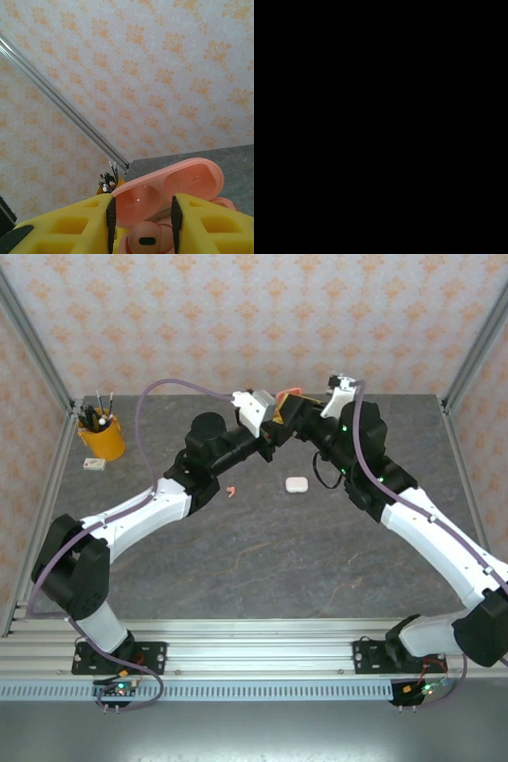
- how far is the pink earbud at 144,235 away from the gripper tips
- 21 mm
